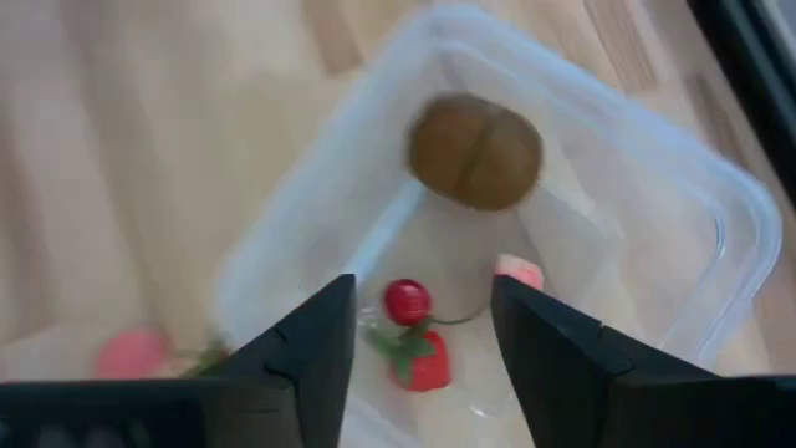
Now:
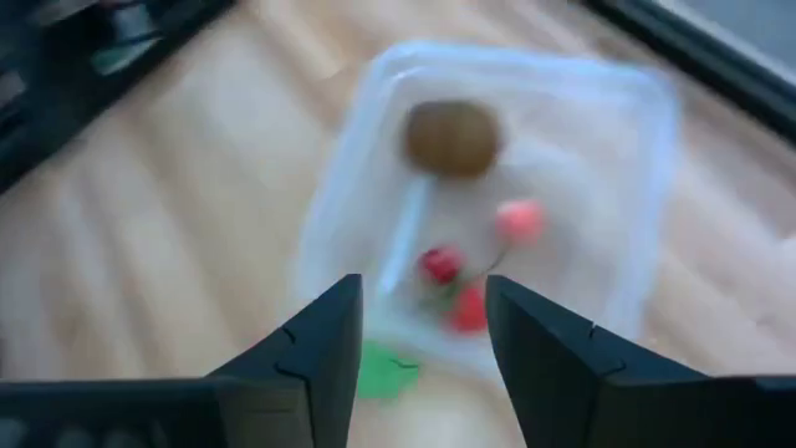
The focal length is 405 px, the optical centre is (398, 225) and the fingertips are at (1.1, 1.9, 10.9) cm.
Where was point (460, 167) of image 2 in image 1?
[475, 194]
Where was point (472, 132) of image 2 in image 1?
[509, 159]
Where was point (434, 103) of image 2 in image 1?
[473, 100]
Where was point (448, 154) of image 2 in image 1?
[466, 174]
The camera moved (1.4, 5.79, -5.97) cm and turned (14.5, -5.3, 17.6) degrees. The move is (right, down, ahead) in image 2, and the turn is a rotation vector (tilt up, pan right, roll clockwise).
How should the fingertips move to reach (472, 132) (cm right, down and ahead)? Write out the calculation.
In image 1: (509, 159)
Lens distortion: small
With the camera's turn undone = (509, 159) rotated by (-14.5, 5.3, -17.6) degrees = (537, 224)
Disparity in y = 224 − 132 = 92 px
Pixels from centre = 224 − 225 = -1 px
Depth = (focal length × move down − pixels from centre × move ahead) / disparity = (405 × 5.79 − (-1) × (-5.97)) / 92 = (2344.95 − 5.97) / 92 = 2338.98 / 92 = 25.4 cm
Right of the camera = (x − centre x) × depth / focal length = (472 − 398) × 25.4 / 405 = 4.6 cm
Down from the camera = (y − centre y) × depth / focal length = (132 − 225) × 25.4 / 405 = -5.8 cm
From the fingertips = (right, down, depth) − fingertips = (4.6, -5.8, 25.4) − (1.1, 1.9, 10.9) = (3.5, -7.7, 14.5) cm
Between the fingers? no
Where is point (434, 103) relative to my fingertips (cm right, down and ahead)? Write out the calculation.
In image 1: (473, 100)
Lens distortion: small
With the camera's turn undone = (473, 100) rotated by (-14.5, 5.3, -17.6) degrees = (482, 182)
Disparity in y = 182 − 103 = 79 px
Pixels from centre = 182 − 225 = -43 px
Depth = (focal length × move down − pixels from centre × move ahead) / disparity = (405 × 5.79 − (-43) × (-5.97)) / 79 = (2344.95 − 256.71) / 79 = 2088.24 / 79 = 26.4 cm
Right of the camera = (x − centre x) × depth / focal length = (434 − 398) × 26.4 / 405 = 2.3 cm
Down from the camera = (y − centre y) × depth / focal length = (103 − 225) × 26.4 / 405 = -8.0 cm
From the fingertips = (right, down, depth) − fingertips = (2.3, -8.0, 26.4) − (1.1, 1.9, 10.9) = (1.2, -9.9, 15.5) cm
Between the fingers? no
